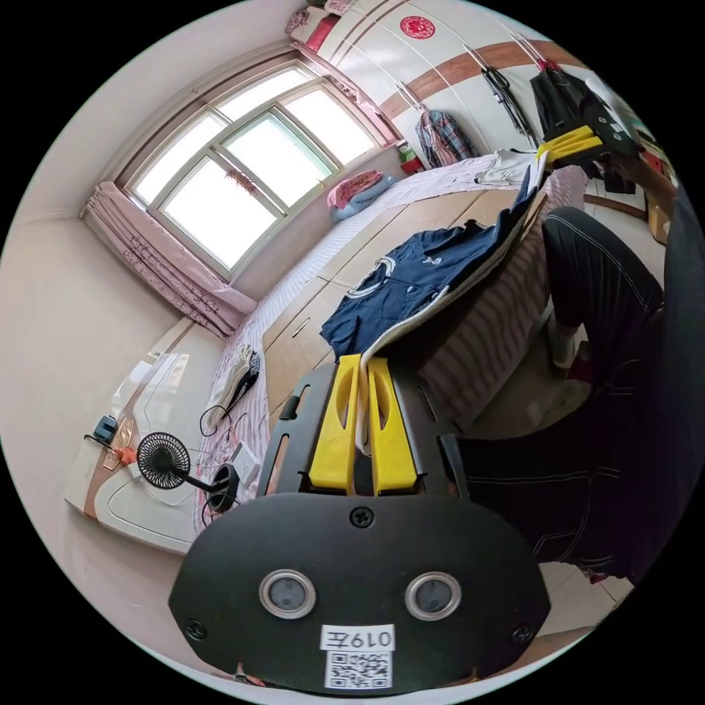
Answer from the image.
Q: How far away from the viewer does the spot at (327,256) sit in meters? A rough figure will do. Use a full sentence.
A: In camera coordinates, the spot at (327,256) has a depth of 1.5 meters.
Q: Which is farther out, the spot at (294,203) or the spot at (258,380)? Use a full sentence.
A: As for the spot at (294,203) and the spot at (258,380), the farther away is the spot at (294,203).
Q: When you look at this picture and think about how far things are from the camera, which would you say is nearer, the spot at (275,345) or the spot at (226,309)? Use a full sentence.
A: In the depth comparison of the spot at (275,345) and the spot at (226,309), the closer one is the spot at (275,345).
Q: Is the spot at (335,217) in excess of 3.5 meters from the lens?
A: no
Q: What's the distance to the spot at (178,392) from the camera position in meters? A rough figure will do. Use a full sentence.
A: The distance between the lens and the spot at (178,392) is 1.1 meters.
